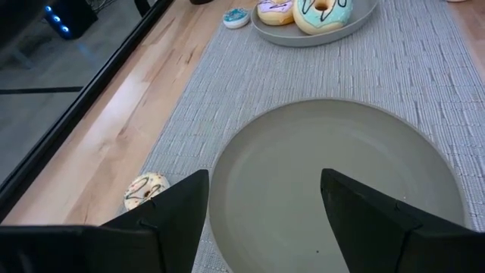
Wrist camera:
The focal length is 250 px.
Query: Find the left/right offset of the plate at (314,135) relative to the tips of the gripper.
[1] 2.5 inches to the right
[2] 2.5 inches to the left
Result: 1
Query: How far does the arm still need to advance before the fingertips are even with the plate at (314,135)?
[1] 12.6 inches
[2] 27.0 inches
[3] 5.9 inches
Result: 3
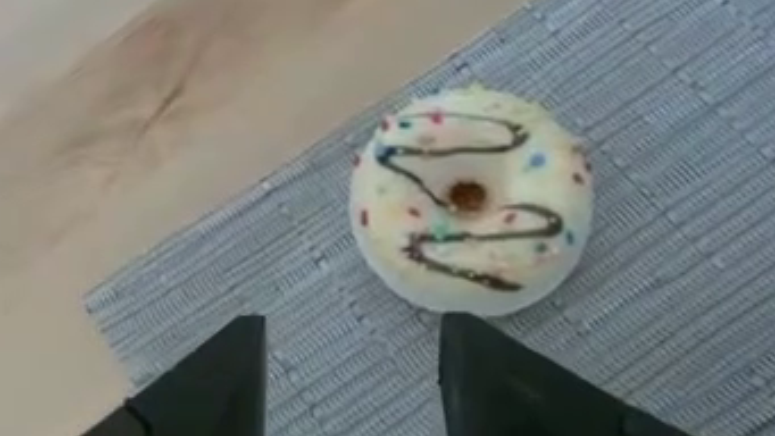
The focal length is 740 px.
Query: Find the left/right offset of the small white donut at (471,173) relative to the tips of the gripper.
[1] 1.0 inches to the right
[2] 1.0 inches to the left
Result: 1
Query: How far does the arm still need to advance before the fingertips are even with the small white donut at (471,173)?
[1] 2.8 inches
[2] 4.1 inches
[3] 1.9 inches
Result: 3
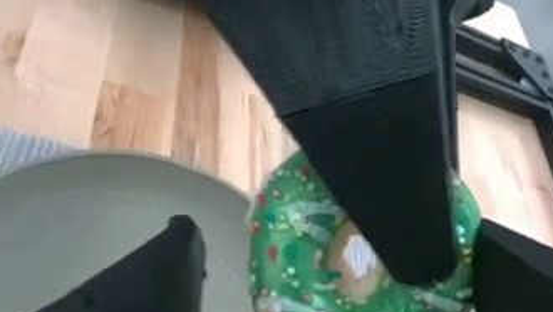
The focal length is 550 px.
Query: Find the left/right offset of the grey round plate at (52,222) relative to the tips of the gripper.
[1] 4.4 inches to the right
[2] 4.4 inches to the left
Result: 2
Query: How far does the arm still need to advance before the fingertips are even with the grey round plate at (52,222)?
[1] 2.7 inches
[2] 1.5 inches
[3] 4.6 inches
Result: 3
